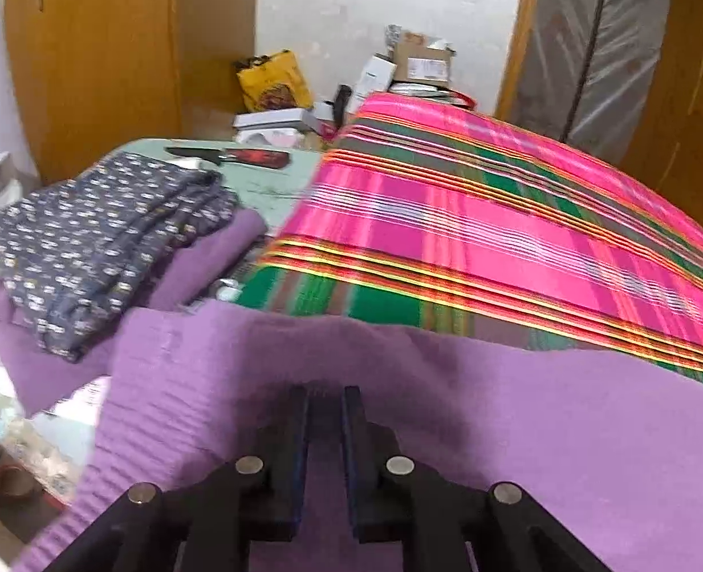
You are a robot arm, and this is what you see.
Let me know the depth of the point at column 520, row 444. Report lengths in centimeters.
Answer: 10.6 cm
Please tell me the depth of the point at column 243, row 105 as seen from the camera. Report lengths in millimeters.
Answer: 1171 mm
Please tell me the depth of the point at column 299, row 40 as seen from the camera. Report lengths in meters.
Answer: 1.084 m
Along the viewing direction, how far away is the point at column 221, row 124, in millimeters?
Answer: 1047 mm
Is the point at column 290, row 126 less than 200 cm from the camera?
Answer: Yes
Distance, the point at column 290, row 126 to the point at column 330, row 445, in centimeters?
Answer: 123.4 cm
